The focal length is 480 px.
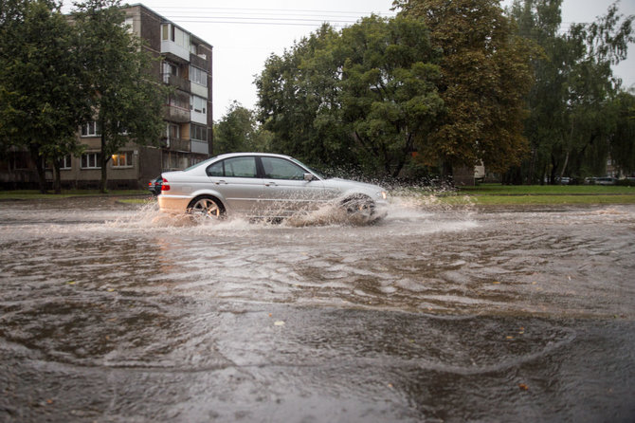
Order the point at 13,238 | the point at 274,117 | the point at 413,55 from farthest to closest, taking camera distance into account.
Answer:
1. the point at 274,117
2. the point at 413,55
3. the point at 13,238

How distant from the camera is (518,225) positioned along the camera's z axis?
36.9 feet

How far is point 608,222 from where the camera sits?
11.9m

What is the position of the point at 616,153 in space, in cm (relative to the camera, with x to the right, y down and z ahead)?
(3214, -627, 5200)

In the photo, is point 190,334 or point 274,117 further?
point 274,117

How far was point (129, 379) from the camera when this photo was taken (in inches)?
105

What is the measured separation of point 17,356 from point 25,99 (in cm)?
3326

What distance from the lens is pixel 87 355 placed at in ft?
9.91

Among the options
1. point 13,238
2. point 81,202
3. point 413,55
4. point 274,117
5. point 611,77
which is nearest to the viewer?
point 13,238

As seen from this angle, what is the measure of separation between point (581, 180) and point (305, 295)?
7251cm

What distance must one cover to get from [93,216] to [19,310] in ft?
36.4

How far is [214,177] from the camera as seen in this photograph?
10398 mm

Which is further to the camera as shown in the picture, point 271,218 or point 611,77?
point 611,77

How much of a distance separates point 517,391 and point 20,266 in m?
5.90

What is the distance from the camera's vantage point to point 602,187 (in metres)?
42.8

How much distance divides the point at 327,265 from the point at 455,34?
30.4 metres

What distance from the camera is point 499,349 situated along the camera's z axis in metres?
3.13

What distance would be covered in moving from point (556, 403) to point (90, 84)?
3676 cm

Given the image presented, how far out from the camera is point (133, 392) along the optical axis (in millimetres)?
2535

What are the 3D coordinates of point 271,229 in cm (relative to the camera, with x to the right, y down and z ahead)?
(-94, 36, 992)

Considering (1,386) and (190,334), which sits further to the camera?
(190,334)

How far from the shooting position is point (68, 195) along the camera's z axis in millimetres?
30562

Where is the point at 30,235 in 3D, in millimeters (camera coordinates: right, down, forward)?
(-5570, 470, 9398)
